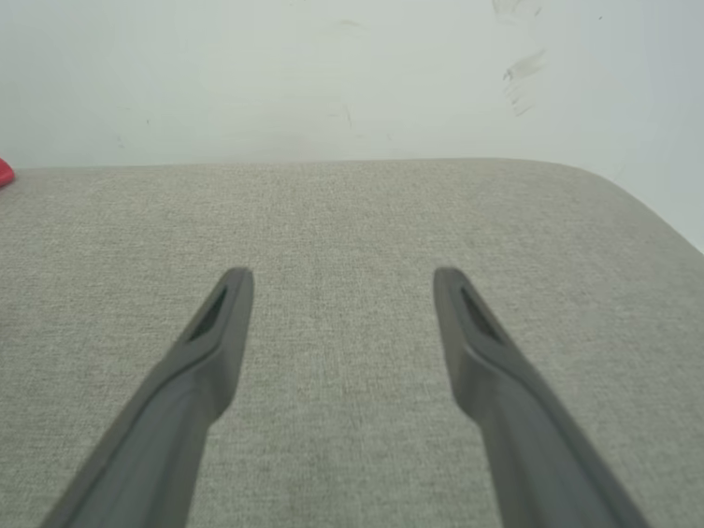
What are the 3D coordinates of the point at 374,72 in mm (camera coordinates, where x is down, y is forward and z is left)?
(-222, 519, -26)

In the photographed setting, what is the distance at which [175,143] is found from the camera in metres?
0.54

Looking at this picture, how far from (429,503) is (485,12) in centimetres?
50.8

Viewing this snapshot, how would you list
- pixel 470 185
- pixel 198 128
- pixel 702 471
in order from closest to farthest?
pixel 702 471
pixel 470 185
pixel 198 128

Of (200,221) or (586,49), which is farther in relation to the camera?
(586,49)

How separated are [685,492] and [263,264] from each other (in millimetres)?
207

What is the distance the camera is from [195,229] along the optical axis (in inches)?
10.76

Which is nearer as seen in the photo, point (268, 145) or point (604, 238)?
point (604, 238)

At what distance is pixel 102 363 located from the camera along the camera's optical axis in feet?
0.62

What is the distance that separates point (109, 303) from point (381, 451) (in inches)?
5.76

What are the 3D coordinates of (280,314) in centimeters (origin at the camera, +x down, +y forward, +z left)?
(2.4, 21.8, 3.4)

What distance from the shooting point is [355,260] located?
0.26 metres

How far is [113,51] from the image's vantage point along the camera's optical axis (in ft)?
1.54

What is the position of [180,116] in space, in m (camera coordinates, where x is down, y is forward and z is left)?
(-0.173, 0.520, 0.200)

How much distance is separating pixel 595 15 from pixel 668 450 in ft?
1.67

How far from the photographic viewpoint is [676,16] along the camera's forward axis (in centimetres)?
52.0

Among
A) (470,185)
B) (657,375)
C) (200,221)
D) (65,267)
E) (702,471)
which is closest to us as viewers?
(702,471)

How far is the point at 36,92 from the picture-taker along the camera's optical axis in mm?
481

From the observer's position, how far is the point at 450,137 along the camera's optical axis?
1.900 feet

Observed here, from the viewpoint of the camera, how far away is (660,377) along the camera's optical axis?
20.9 centimetres

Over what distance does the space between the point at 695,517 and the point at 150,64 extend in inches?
22.16

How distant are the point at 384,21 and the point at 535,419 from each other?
506mm
